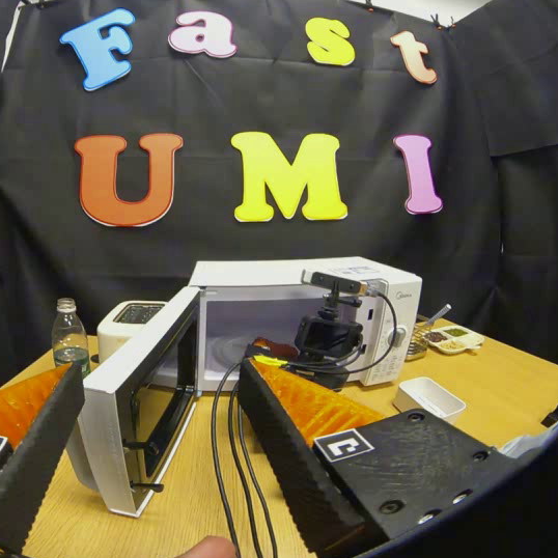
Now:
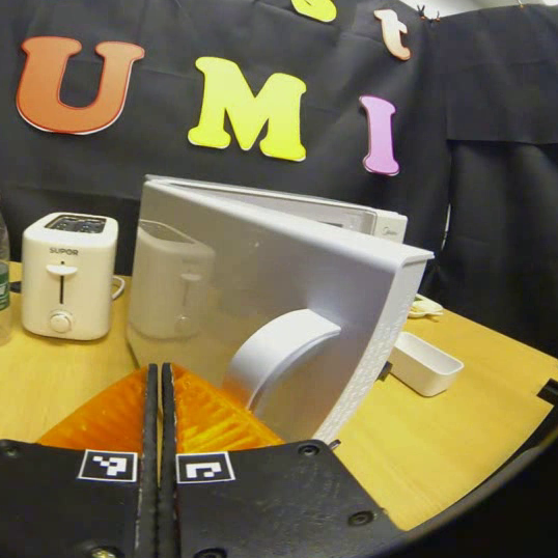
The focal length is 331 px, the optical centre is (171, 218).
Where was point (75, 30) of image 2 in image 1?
[117, 126]
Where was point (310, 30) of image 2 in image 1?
[333, 78]
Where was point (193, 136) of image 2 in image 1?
[239, 214]
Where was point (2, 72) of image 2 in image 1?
[62, 174]
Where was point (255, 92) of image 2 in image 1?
[291, 160]
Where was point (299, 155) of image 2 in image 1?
[341, 212]
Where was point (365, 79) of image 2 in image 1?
[396, 116]
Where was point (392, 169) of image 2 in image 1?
[435, 206]
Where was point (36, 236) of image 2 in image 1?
[107, 330]
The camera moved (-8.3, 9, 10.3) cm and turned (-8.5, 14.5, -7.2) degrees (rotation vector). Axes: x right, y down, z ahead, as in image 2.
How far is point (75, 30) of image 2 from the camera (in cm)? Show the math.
In image 1: (117, 126)
Lens distortion: too large to triangulate
Depth ≈ 70.7 cm
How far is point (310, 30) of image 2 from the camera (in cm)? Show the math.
In image 1: (333, 78)
Lens distortion: too large to triangulate
Depth ≈ 84.3 cm
